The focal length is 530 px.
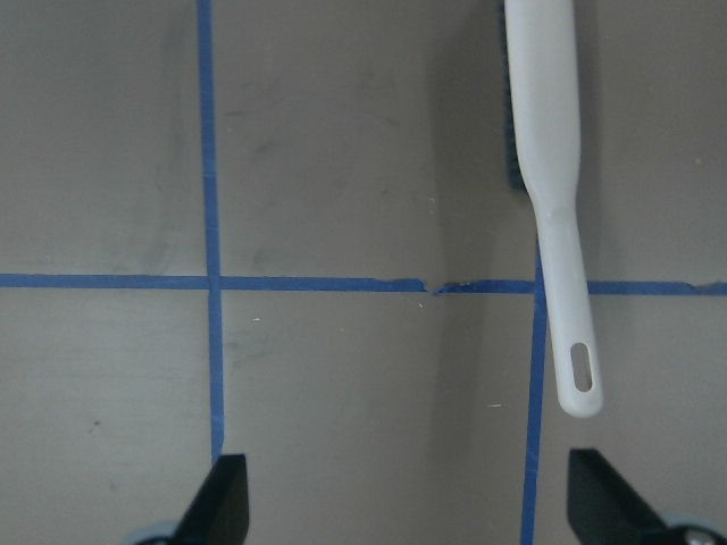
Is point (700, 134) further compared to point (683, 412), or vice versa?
point (683, 412)

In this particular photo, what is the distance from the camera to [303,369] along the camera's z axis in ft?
1.29

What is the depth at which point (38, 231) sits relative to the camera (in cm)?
38.3

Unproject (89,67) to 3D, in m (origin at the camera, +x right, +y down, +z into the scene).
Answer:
(-0.198, -0.142, 0.368)

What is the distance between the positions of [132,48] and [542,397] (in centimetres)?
38.9

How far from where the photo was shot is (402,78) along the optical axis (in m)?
0.37

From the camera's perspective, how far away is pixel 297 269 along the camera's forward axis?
38.4 centimetres

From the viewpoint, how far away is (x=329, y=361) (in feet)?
1.29

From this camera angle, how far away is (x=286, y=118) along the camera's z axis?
1.215ft

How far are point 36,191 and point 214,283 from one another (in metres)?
0.14

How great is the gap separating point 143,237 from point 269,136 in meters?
0.12

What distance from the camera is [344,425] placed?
0.40 m

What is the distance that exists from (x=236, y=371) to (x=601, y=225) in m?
0.29

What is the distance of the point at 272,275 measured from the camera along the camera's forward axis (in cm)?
38.5

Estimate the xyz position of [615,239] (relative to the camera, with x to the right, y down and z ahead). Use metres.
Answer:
(0.176, -0.022, 0.378)

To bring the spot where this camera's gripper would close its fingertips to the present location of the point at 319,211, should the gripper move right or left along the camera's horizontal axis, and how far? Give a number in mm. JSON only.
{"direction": "left", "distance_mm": 47}

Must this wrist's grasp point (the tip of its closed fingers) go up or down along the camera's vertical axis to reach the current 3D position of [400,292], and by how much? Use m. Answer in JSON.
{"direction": "up", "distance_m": 0.043}

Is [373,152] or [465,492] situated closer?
[373,152]

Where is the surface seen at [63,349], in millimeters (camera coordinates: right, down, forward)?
(-232, 60, 395)

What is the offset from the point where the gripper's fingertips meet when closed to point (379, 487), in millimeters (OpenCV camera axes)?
(-3, 109, 245)

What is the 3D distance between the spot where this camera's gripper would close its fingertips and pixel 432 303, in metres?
0.23

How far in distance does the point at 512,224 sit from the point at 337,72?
16.4 centimetres

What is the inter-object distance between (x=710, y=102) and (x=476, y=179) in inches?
6.71

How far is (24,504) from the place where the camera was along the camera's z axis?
41.2 centimetres
